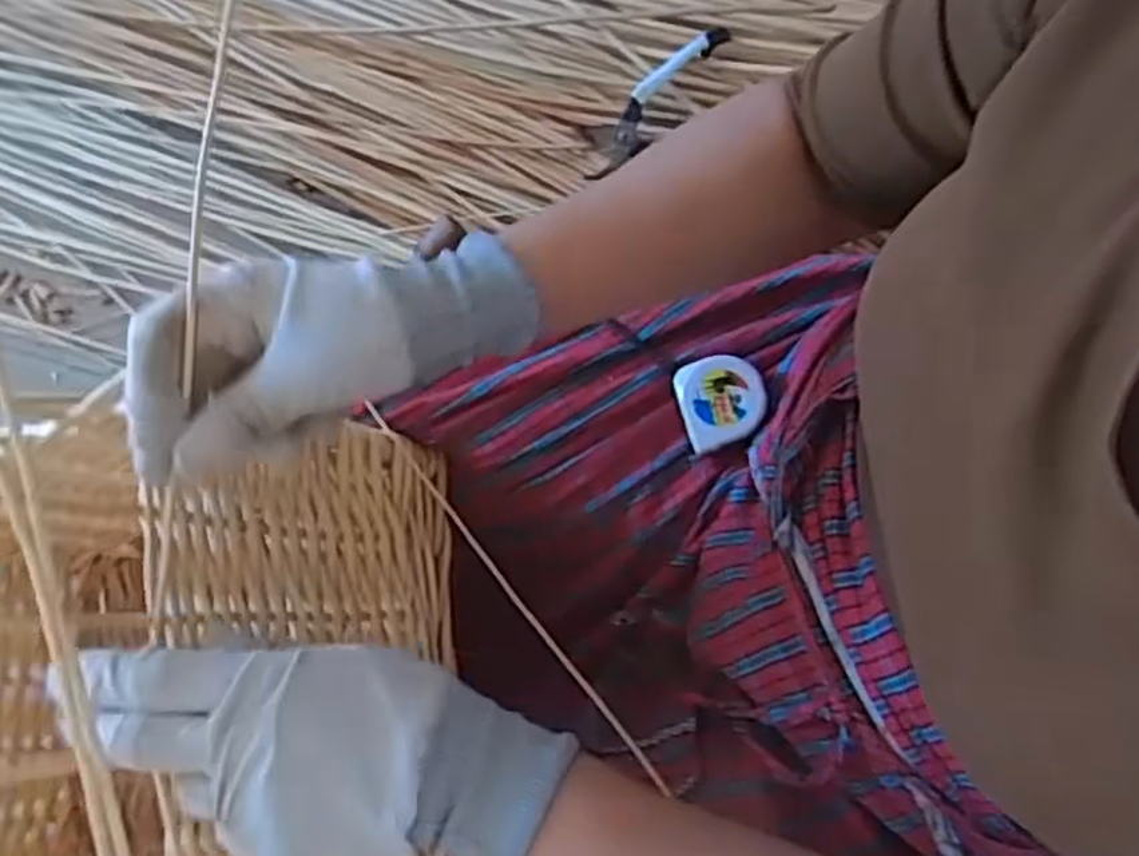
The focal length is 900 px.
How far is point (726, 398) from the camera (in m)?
0.54
